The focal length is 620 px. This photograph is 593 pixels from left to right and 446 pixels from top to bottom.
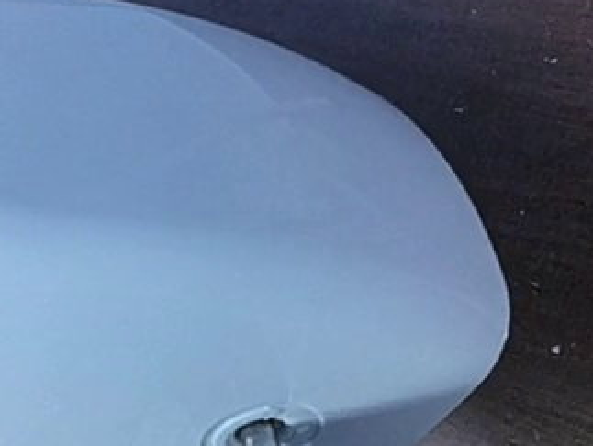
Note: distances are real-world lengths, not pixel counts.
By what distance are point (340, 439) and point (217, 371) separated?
1.24 inches

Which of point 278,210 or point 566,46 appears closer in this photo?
point 278,210

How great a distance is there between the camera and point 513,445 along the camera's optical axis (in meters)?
0.209

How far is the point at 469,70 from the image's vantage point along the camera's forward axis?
27.9 cm

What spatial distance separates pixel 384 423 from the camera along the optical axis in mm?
108

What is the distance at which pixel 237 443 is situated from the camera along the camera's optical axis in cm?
9.6

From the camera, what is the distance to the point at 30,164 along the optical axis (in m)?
0.076

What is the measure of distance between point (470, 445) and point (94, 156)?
0.190 m

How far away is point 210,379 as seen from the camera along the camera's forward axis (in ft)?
0.291

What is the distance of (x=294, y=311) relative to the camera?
89 millimetres

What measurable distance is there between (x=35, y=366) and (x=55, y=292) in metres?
0.013

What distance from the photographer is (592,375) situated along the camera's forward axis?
20.2 cm

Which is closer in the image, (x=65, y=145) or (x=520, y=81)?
(x=65, y=145)

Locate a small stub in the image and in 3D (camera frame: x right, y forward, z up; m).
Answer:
(261,439), at (-0.005, 0.096, -0.035)

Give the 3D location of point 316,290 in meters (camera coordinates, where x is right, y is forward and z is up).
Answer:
(0.003, 0.091, -0.010)

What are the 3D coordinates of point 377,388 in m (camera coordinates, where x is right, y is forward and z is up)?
(0.014, 0.102, -0.028)

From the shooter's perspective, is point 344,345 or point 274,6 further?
point 274,6
